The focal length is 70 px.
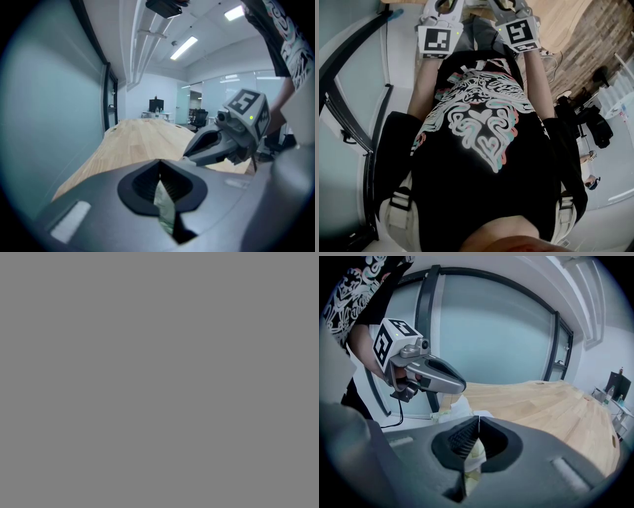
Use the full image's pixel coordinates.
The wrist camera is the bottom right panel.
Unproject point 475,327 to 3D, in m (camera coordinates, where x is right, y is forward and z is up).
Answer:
(-0.025, 0.620, 0.493)

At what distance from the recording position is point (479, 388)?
0.398 metres

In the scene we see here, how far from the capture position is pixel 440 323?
0.541 metres

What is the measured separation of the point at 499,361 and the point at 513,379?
33.3 cm

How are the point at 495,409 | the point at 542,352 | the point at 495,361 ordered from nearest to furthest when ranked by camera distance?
1. the point at 495,409
2. the point at 495,361
3. the point at 542,352

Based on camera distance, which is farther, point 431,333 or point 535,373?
point 535,373

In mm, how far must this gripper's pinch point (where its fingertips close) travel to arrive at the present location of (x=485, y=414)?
80

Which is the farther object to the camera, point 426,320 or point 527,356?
point 527,356

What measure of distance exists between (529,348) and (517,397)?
83.4 centimetres

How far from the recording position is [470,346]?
682mm

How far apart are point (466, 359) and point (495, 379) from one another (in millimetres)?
423

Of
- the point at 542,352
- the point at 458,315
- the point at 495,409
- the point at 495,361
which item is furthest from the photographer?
the point at 542,352

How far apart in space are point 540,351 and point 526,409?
1098mm

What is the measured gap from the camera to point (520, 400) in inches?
12.18

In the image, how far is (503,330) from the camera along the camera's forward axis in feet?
2.204

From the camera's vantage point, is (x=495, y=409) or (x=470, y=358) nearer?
(x=495, y=409)

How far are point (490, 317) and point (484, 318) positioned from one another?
6.7 centimetres

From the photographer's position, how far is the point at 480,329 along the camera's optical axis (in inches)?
24.93

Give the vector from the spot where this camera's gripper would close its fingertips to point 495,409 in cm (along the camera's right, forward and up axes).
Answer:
(6.8, 14.7, -5.3)

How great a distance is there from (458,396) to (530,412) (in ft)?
0.984

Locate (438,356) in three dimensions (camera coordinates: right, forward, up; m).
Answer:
(-0.384, 0.656, 0.235)

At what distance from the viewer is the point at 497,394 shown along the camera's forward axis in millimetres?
348

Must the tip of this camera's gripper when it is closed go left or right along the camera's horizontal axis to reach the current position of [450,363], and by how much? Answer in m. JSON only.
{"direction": "left", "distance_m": 0.271}

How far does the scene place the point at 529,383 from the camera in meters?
0.501

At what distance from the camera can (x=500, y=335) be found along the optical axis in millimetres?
689

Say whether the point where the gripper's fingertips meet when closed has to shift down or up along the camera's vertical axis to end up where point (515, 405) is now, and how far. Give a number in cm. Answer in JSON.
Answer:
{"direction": "down", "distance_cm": 5.0}

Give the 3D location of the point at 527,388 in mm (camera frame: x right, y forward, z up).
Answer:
(317, 432, -51)
